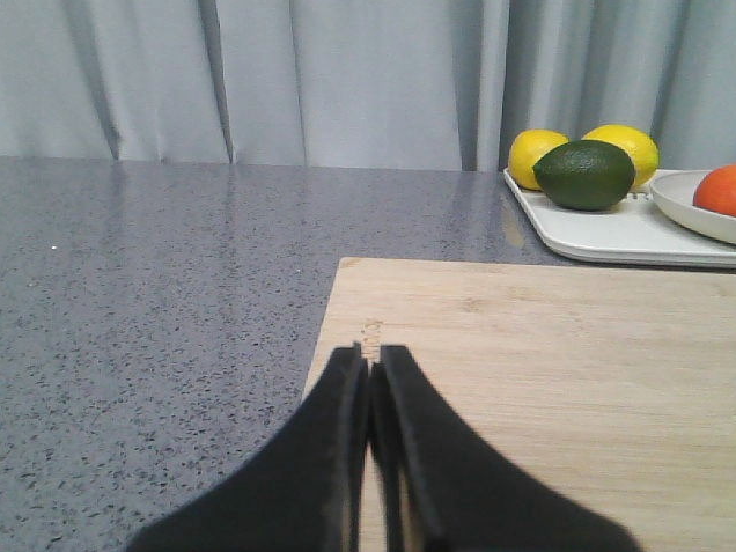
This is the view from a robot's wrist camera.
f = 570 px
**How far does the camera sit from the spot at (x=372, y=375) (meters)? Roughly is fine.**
0.12 meters

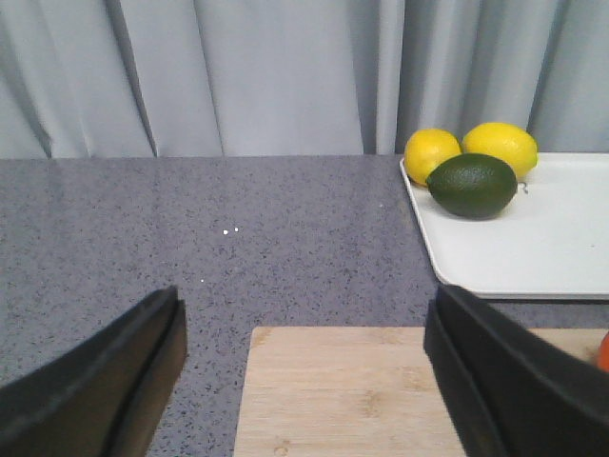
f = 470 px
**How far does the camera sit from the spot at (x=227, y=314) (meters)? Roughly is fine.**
0.37 meters

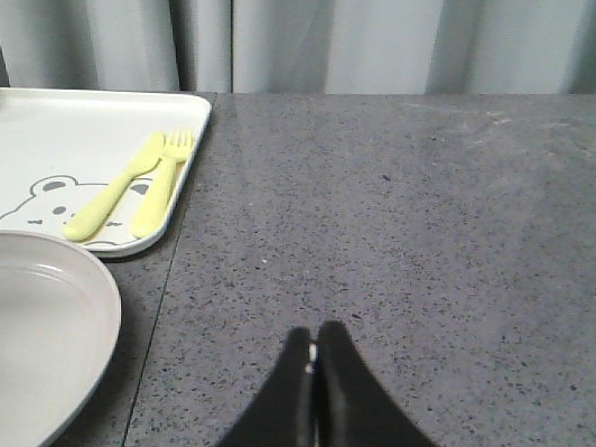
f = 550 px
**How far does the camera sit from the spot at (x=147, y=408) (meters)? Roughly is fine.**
0.29 meters

